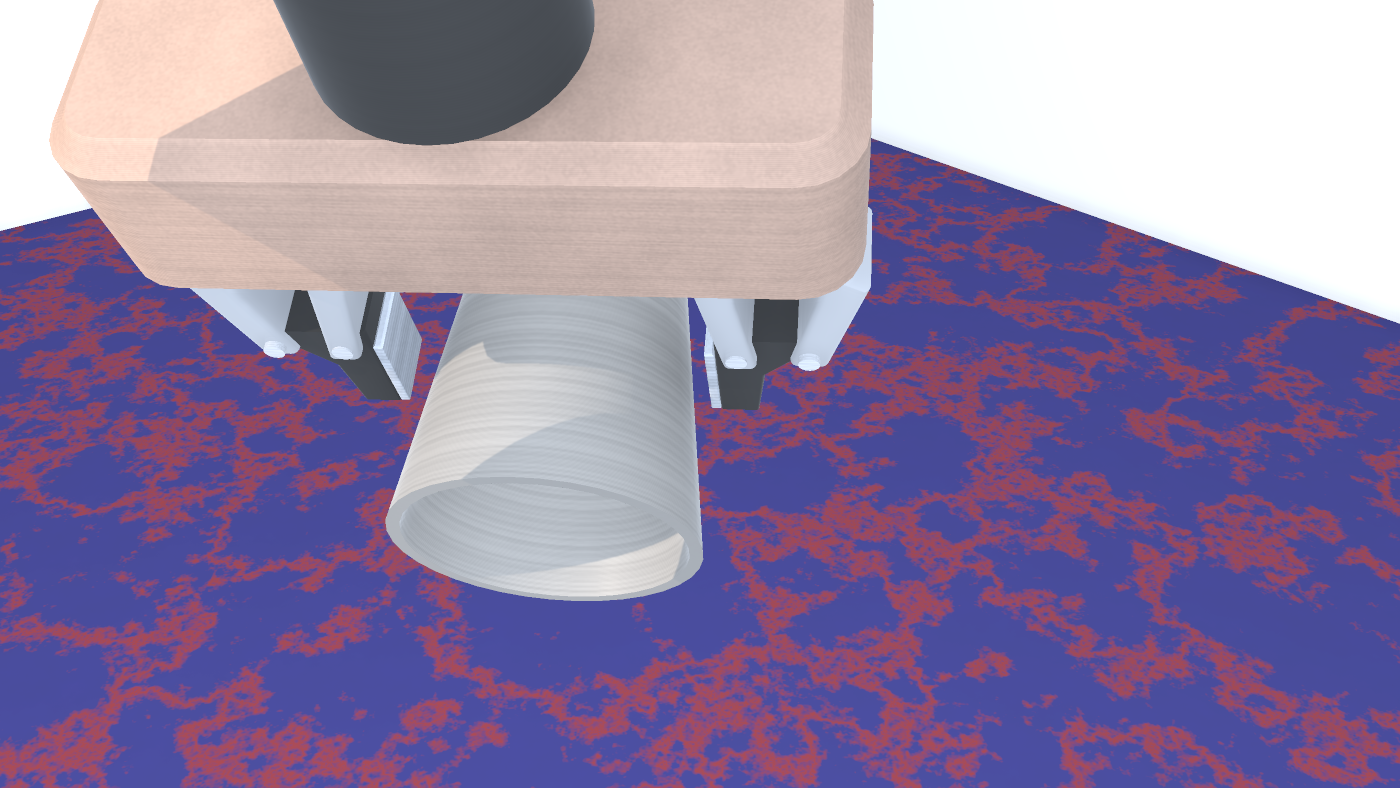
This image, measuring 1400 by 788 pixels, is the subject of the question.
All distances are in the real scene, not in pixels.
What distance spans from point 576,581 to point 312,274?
118mm

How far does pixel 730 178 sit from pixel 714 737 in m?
1.651

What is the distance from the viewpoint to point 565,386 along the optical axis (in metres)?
0.289

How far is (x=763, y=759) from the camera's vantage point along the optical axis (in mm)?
1762

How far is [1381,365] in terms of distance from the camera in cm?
267.5

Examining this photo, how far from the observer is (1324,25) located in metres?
2.745

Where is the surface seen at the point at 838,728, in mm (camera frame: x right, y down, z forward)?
(179, 433, 1811)

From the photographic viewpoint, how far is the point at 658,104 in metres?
0.217

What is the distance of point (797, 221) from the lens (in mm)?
221

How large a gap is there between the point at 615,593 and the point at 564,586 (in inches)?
0.51

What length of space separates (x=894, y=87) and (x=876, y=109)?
9.2cm

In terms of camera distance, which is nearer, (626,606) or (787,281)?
(787,281)

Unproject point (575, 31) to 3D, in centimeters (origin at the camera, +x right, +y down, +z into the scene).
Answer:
(-1.9, -5.5, 21.2)

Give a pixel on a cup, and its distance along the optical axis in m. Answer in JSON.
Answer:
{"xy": [562, 428], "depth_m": 0.283}

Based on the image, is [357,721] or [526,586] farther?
[357,721]

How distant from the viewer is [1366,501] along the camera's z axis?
2274mm

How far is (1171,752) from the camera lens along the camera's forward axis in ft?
5.835

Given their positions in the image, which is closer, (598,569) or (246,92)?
(246,92)
